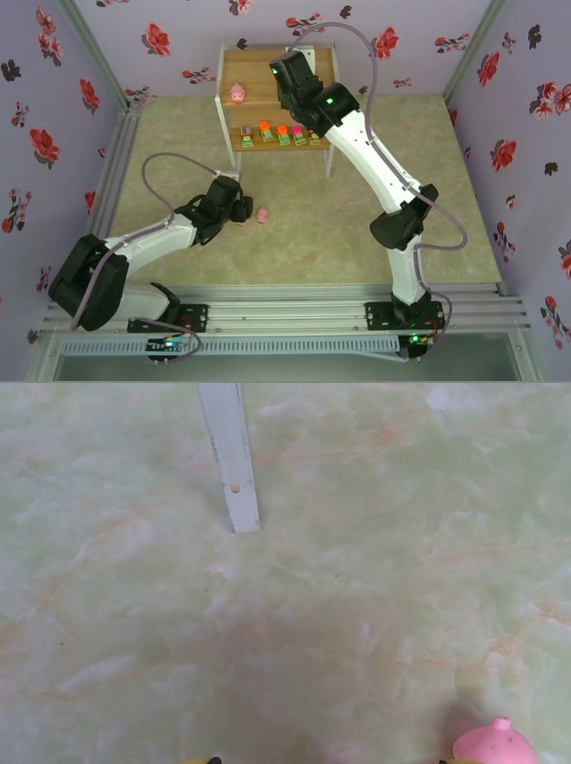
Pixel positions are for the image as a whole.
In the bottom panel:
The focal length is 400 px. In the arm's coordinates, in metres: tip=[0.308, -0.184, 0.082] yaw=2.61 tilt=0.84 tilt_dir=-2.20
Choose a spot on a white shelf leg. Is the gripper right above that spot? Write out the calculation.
White shelf leg: pixel (233, 460)
Spot straight below the gripper: (311, 757)
Offset right in the picture ≈ -0.033 m
Offset up in the picture ≈ 0.094 m
Picture right, in the arm's axes = (cos(yaw), sin(yaw)) = (cos(2.61), sin(2.61)) = (-0.862, 0.507)
Picture up, in the arm's axes = (-sin(yaw), cos(yaw)) = (-0.507, -0.862)
Move = offset right × picture right + offset up × picture up = -0.033 × (-0.862, 0.507) + 0.094 × (-0.507, -0.862) = (-0.019, -0.098) m
Goal = tip + move = (0.308, -0.184) + (-0.019, -0.098) = (0.289, -0.282) m
Distance to move = √((-0.019)² + (-0.098)²) = 0.100 m
Lined up (within 0.02 m)? 0.100 ≥ 0.02, so no
